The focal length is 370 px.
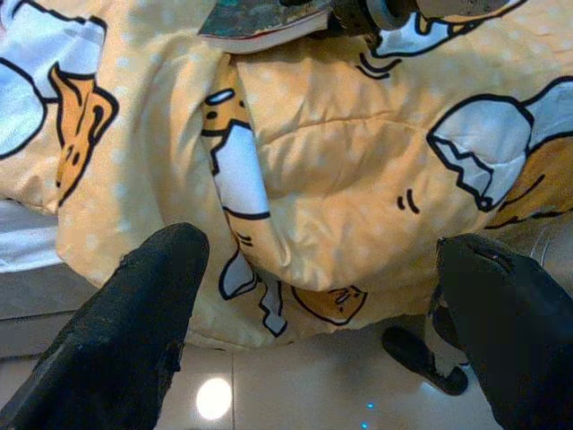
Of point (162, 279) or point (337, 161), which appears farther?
point (337, 161)

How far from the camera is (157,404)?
0.072m

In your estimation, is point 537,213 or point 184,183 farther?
point 537,213

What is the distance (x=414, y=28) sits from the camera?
0.349 meters

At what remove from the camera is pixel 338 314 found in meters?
0.572

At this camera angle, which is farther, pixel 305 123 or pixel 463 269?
pixel 305 123

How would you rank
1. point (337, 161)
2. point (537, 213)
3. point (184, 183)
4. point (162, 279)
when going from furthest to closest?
point (537, 213)
point (337, 161)
point (184, 183)
point (162, 279)

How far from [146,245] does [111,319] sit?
0.024 m

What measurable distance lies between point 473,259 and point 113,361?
3.05 inches

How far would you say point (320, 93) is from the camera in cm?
33.2

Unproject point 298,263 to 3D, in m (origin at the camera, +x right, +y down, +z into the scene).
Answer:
(0.009, 0.046, 0.371)

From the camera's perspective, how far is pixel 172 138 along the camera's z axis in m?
0.287

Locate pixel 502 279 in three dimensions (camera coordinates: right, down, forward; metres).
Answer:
(0.044, 0.013, 0.076)

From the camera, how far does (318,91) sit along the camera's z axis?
1.089ft

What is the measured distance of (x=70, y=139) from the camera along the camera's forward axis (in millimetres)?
312

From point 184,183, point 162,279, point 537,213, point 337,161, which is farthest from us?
point 537,213

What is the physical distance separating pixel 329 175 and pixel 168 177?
0.149 metres

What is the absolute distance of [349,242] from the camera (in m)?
0.377

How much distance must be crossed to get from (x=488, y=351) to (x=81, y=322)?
8.0 cm

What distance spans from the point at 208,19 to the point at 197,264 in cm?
32.0

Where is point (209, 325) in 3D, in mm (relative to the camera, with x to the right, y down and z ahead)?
(-81, 107, 369)

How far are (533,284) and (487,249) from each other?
14mm

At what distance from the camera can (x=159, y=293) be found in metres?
0.072
